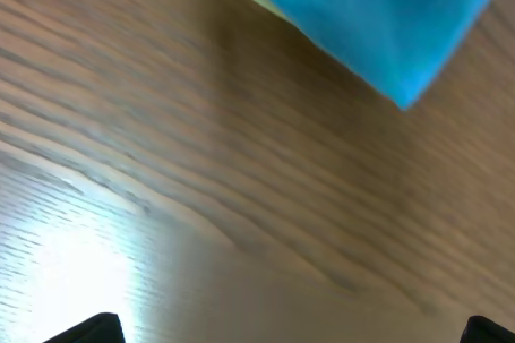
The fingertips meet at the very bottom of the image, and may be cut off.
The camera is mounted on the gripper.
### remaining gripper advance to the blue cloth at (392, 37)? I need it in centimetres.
Approximately 14.2 centimetres.

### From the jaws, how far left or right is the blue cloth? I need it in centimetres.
Right: 5.5 centimetres.

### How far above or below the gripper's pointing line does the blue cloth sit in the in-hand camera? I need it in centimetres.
Up: 6.6 centimetres.

